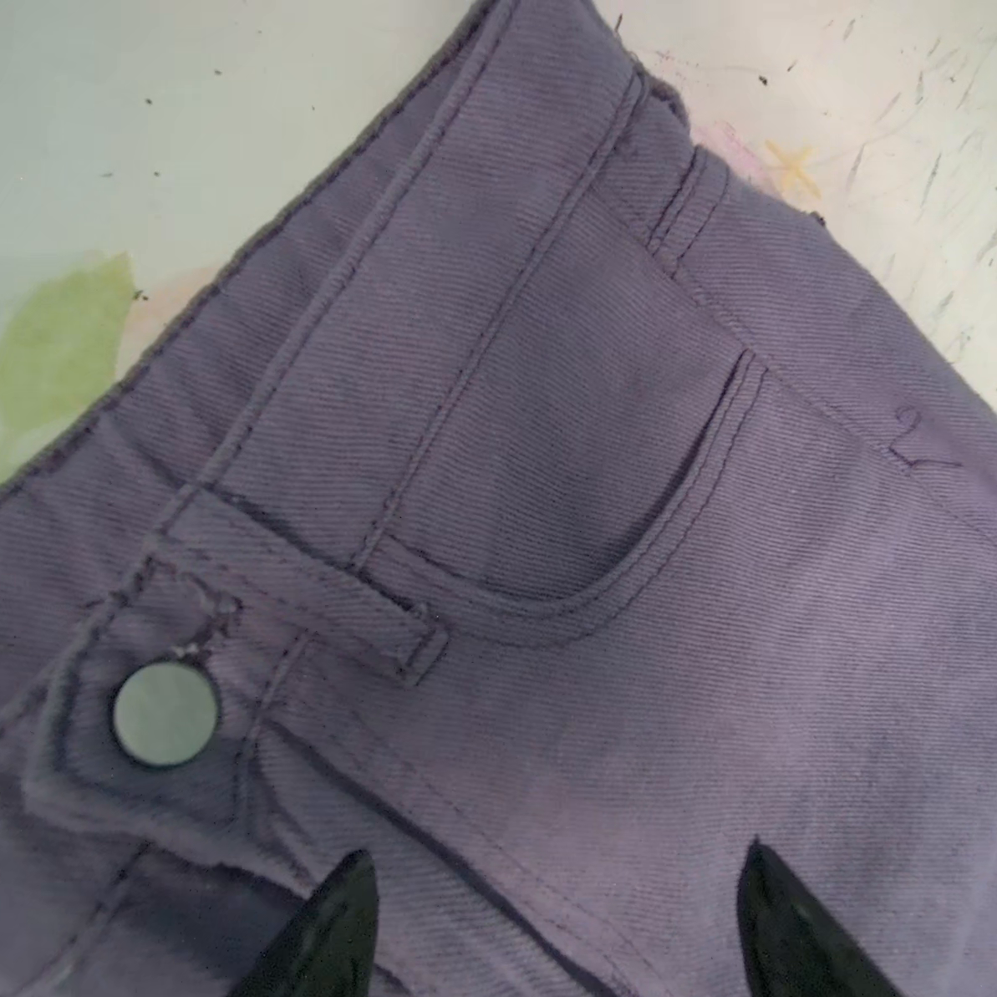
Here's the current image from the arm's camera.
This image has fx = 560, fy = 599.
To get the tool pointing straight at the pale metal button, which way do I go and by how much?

Left: 69 millimetres, then up: 18 millimetres

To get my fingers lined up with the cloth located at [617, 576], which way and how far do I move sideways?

Right: 18 millimetres

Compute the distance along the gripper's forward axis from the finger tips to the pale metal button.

19 millimetres

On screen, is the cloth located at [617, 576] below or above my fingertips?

Above

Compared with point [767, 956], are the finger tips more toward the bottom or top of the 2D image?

Top

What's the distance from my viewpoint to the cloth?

145 millimetres

